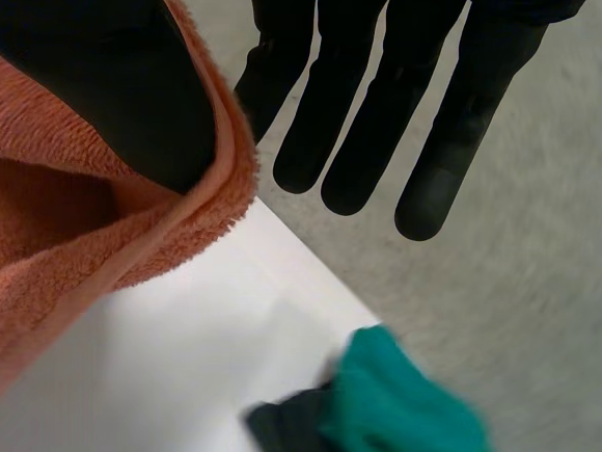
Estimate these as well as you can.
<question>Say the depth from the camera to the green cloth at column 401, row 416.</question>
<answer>approx. 11.7 in</answer>
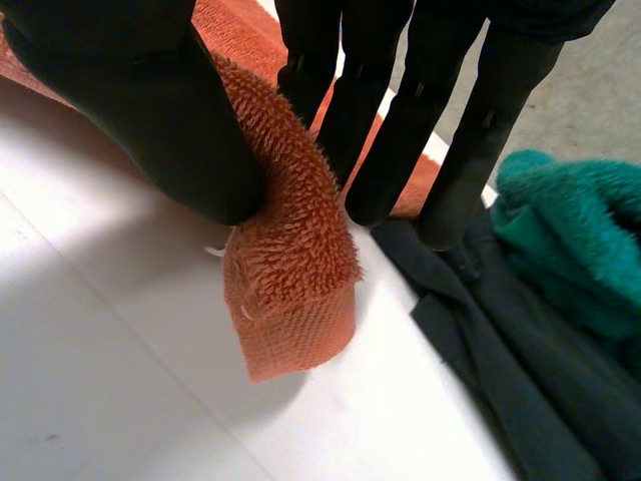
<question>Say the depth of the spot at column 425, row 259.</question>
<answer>approx. 8.6 in</answer>
